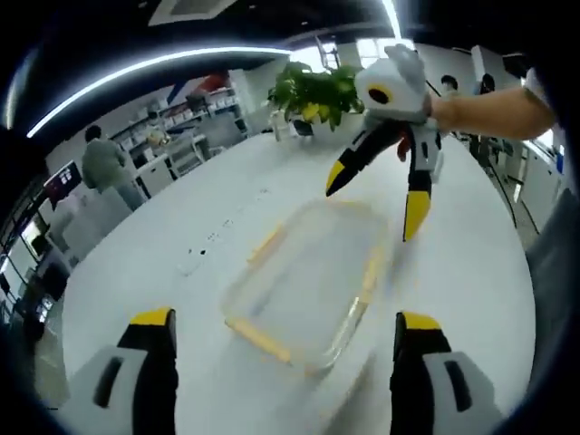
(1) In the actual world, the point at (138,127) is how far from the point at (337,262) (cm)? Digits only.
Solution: 550.4
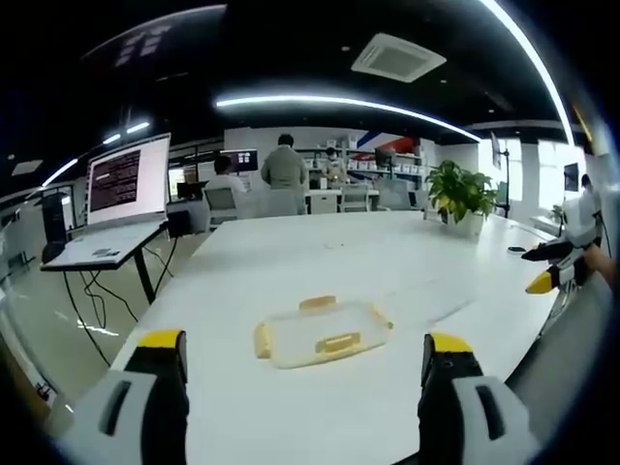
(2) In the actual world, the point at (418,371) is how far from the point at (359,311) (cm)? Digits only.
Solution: 15.4
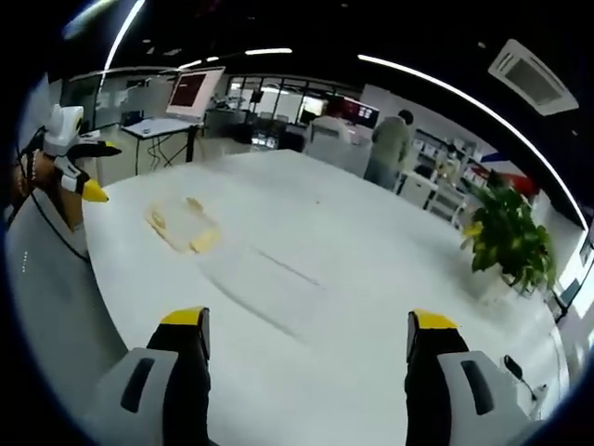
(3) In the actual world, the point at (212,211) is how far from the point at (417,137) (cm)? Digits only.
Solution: 542.9
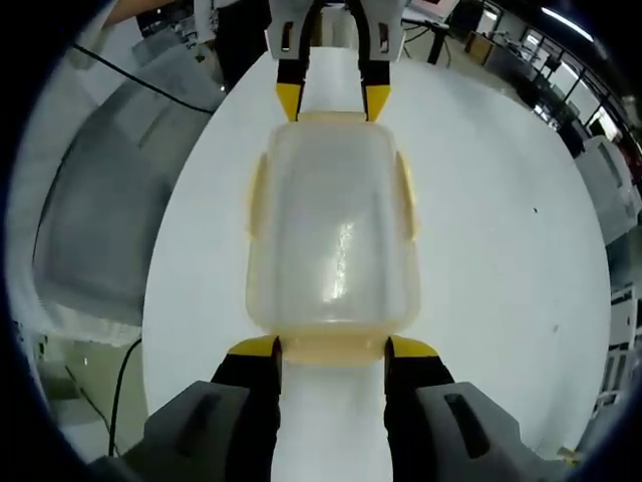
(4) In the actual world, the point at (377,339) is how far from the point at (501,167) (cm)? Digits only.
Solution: 37.2
